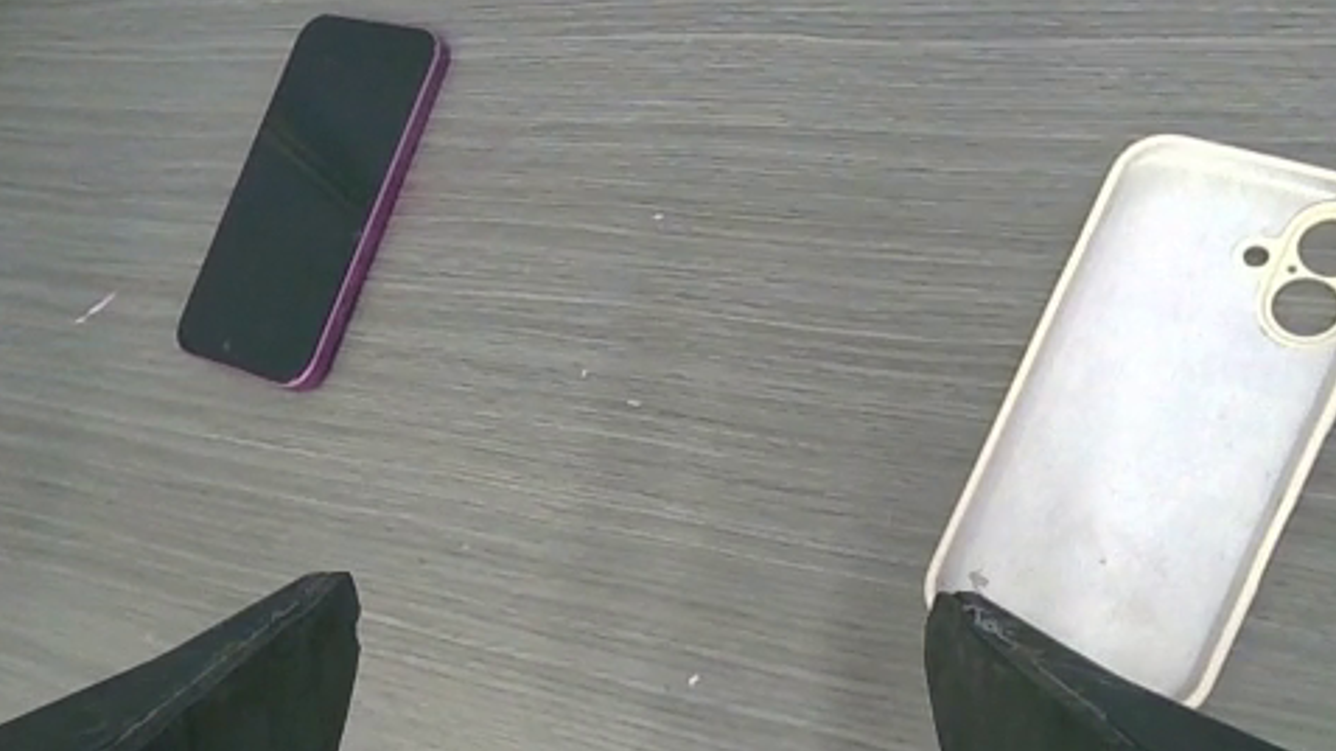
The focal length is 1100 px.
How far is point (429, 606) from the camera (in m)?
0.369
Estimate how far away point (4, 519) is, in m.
0.452
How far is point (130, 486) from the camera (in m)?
0.430
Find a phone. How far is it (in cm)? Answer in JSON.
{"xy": [312, 200], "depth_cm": 41.6}
